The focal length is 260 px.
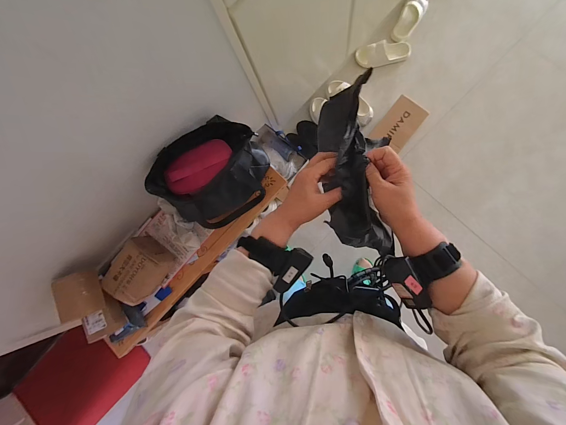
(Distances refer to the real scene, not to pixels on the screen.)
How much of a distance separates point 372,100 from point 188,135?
96.4 cm

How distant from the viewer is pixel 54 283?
803 mm

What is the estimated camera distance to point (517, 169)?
1200 millimetres

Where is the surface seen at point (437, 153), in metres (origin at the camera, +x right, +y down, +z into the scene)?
(0.728, -0.278, 1.246)

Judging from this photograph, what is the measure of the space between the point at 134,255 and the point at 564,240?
1706 mm

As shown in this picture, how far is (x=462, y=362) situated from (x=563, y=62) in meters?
1.626

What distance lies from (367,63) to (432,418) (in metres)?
1.439

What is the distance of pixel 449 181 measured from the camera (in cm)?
124.4

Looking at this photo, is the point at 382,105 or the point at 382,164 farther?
the point at 382,105

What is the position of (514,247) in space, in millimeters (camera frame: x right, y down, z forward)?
(1031, 154, 1178)

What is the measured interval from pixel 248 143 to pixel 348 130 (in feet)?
1.524

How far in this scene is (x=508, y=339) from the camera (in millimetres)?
293

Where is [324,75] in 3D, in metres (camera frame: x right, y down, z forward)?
(0.190, -0.621, 1.199)

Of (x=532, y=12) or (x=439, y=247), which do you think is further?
(x=532, y=12)

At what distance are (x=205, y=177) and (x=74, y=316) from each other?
2.046 feet

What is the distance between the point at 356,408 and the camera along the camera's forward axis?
8.92 inches

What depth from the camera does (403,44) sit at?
126.0 cm

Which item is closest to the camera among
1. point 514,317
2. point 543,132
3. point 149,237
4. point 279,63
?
point 514,317

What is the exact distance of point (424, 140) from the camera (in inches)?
48.99

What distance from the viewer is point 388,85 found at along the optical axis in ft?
4.208

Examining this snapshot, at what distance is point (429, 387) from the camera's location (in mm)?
255

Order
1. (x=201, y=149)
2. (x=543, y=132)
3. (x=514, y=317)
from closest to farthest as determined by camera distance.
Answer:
(x=514, y=317) < (x=201, y=149) < (x=543, y=132)
